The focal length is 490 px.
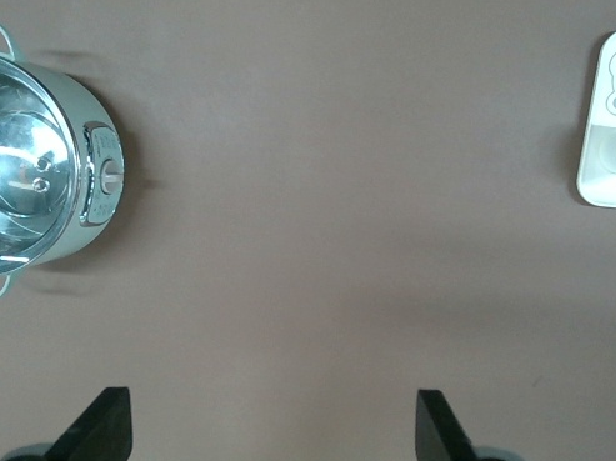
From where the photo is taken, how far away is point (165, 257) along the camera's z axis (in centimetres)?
65.7

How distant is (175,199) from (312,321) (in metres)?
0.249

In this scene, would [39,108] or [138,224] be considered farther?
[138,224]

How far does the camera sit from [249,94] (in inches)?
24.61

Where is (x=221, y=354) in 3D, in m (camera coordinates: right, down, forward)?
(-0.120, 0.173, 0.674)

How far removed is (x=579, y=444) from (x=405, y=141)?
0.493m

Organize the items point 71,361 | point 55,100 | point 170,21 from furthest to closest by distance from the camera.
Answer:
point 71,361 → point 170,21 → point 55,100

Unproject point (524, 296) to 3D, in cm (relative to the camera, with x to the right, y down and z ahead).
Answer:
(29.2, 9.0, 65.5)

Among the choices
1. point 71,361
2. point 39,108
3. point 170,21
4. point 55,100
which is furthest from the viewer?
point 71,361

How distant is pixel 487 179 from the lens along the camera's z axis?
63.5cm

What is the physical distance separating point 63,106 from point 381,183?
0.386 m

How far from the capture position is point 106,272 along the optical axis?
2.170 ft

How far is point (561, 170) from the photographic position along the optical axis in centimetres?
63.2

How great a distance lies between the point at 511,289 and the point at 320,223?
273 millimetres

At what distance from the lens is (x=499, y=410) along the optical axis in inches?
26.64

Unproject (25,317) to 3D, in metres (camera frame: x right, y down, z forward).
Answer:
(-0.397, 0.123, 0.673)

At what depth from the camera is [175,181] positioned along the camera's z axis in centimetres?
64.3

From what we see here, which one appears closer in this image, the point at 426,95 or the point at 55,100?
the point at 55,100

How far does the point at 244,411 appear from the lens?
0.685m

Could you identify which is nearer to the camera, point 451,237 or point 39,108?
point 39,108

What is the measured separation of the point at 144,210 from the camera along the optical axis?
0.649 m

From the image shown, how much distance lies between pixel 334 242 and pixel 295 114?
176 millimetres

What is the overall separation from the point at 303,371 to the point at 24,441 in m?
0.424
